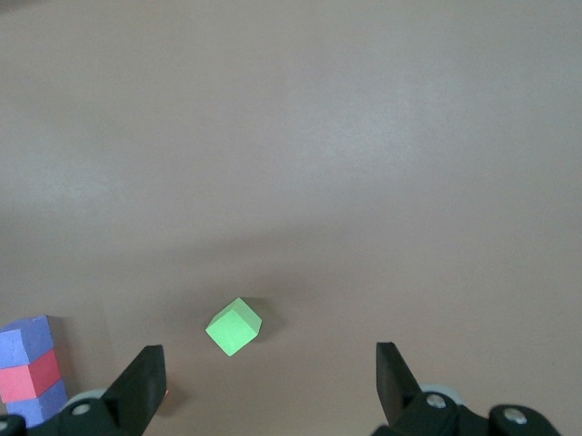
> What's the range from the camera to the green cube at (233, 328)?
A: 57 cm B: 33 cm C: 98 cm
A
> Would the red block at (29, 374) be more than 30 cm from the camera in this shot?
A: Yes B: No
A
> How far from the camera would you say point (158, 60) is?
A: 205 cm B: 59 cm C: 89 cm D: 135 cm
B
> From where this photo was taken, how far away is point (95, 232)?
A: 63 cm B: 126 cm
A
